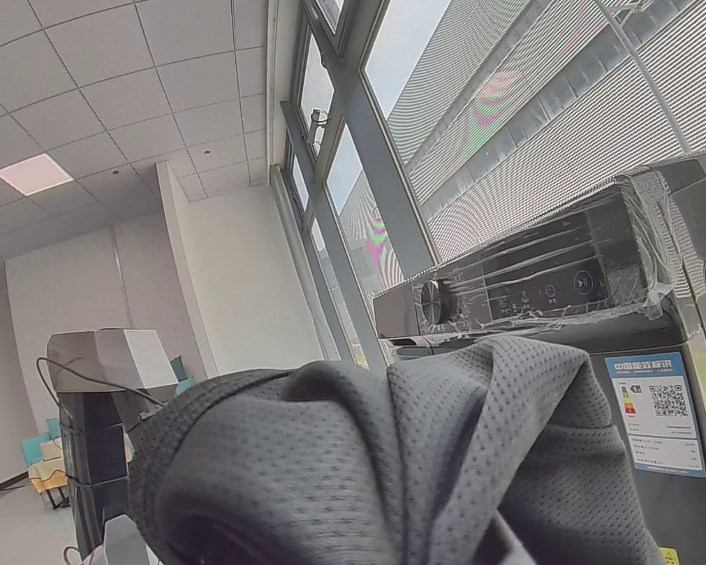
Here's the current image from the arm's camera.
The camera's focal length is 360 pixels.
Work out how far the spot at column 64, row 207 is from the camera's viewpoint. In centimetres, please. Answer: It's roughly 378.3 centimetres from the lens.
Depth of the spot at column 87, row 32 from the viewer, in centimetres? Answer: Its depth is about 179.4 centimetres.
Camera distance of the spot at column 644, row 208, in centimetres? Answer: I'd say 19.1 centimetres.
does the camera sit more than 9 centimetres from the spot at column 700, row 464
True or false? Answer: True.
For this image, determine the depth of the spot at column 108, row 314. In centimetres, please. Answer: Roughly 443.7 centimetres.
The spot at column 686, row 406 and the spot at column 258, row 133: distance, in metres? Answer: I'd say 4.311 metres.
